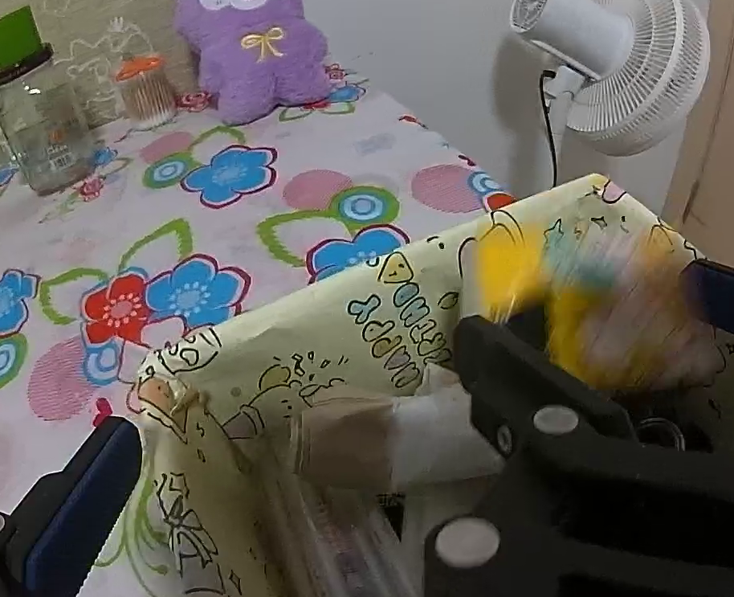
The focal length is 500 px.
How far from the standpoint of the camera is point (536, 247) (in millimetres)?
185

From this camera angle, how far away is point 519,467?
2.67 inches

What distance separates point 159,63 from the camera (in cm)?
42.2

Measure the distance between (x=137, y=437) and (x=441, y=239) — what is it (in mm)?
114

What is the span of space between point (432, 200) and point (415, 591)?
0.894ft

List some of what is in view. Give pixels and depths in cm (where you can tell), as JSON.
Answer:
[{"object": "box wall", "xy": [250, 357], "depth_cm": 15.4}, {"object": "glass jar", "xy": [34, 124]}, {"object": "pouch", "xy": [564, 300]}, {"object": "tabletop", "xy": [50, 284], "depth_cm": 32.2}, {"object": "tape-wrapped roll", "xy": [387, 437], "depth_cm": 14.2}, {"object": "purple plush", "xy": [254, 31], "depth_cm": 42.3}]

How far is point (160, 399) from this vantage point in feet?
0.436

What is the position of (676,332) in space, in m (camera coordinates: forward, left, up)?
(0.147, -0.107, -0.012)

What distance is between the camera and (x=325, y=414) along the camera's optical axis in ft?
0.478

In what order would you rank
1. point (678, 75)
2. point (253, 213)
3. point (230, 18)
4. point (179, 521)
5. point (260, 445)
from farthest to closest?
point (678, 75)
point (230, 18)
point (253, 213)
point (260, 445)
point (179, 521)

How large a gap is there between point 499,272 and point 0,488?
0.283 meters

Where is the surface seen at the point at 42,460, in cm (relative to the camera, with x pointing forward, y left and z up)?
(22.3, 18.0, -9.3)

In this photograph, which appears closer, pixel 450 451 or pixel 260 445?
pixel 450 451

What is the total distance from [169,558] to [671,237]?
24.9 cm

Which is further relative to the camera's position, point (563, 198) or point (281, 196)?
point (281, 196)

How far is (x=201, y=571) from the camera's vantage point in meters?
0.099

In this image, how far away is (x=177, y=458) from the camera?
0.404 ft

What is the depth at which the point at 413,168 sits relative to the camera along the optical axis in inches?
14.86
